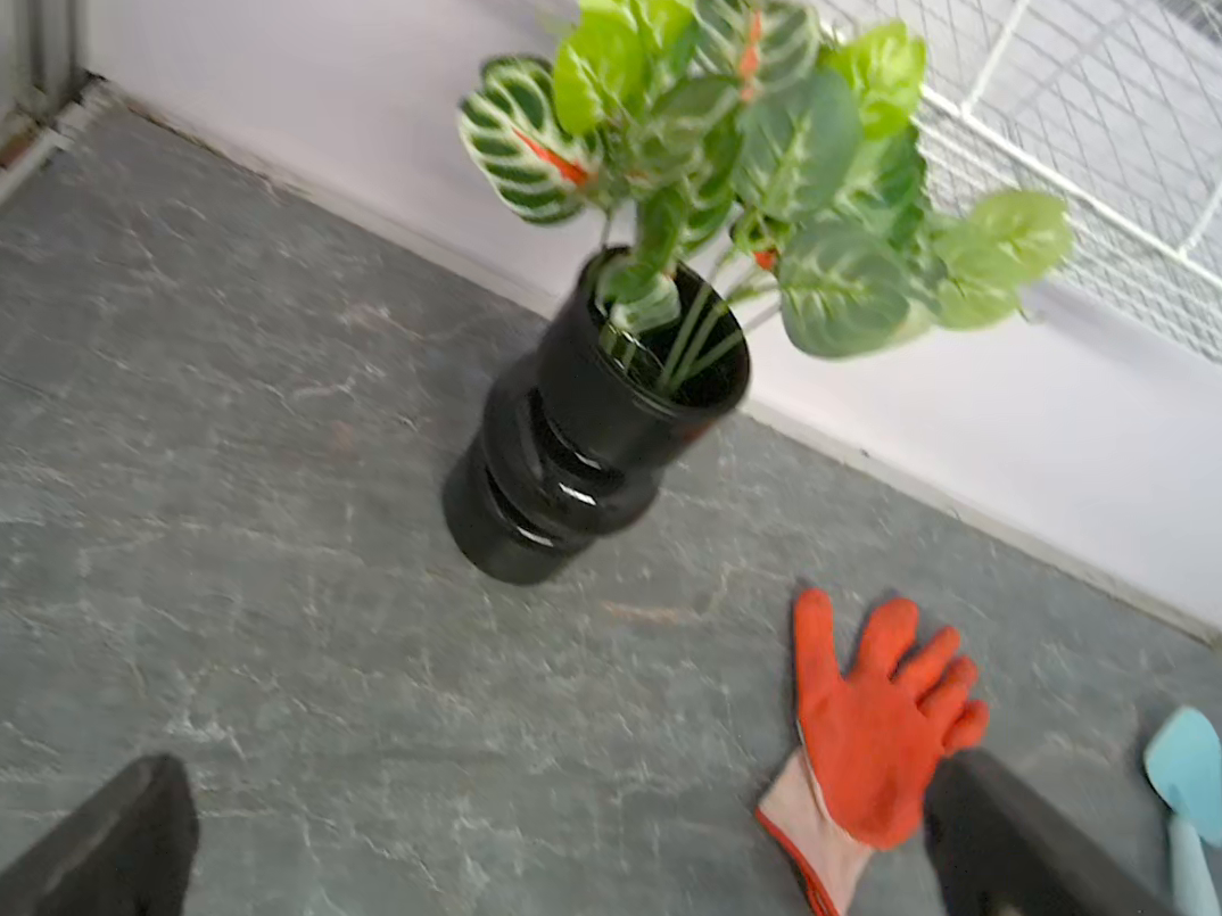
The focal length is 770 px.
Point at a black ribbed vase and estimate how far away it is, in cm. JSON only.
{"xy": [553, 478], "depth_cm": 37.8}
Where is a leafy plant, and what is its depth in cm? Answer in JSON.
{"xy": [706, 113], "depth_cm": 26.2}
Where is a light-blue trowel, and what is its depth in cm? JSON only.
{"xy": [1183, 758], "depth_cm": 59.8}
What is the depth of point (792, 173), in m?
0.294
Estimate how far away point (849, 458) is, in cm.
65.0
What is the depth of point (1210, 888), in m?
0.527
